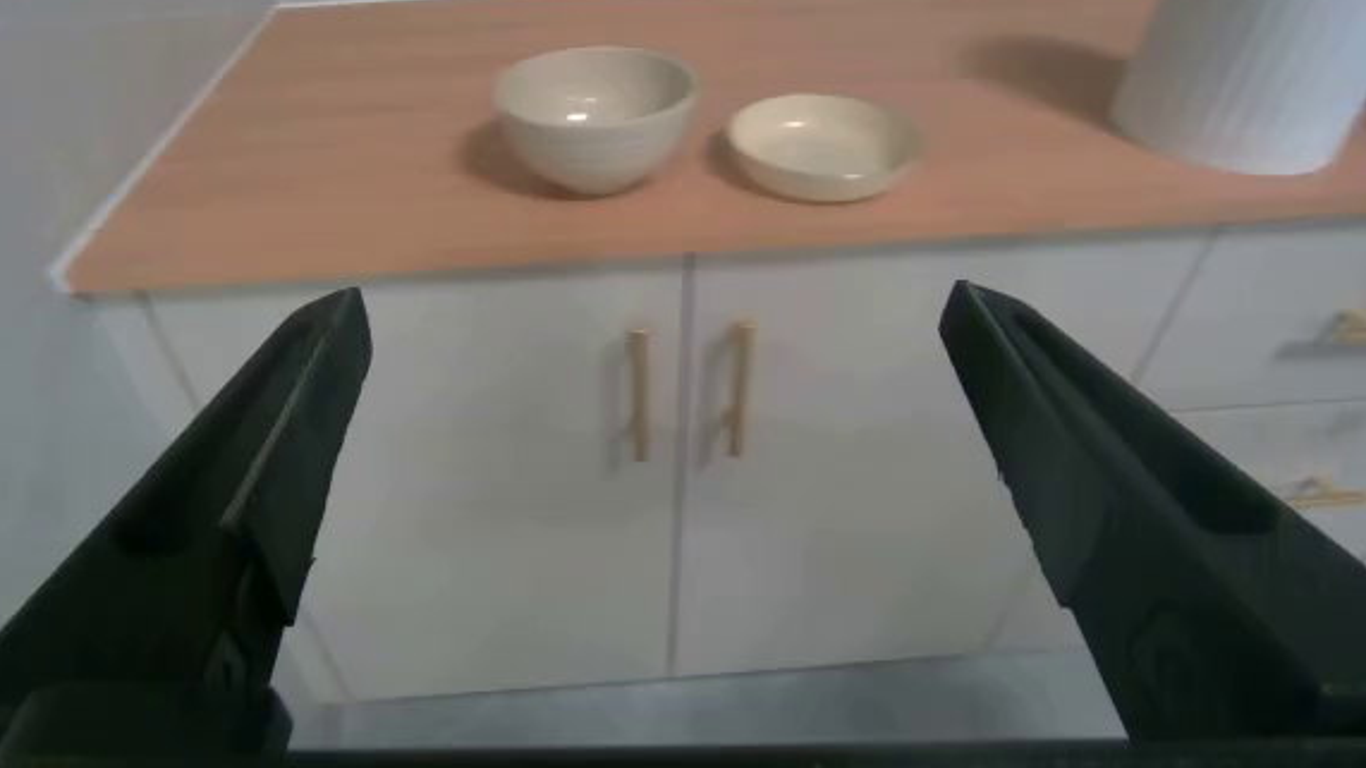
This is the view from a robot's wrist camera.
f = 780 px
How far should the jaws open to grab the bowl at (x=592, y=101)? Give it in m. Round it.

0.12

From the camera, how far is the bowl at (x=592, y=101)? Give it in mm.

611

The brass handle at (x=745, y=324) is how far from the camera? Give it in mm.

583

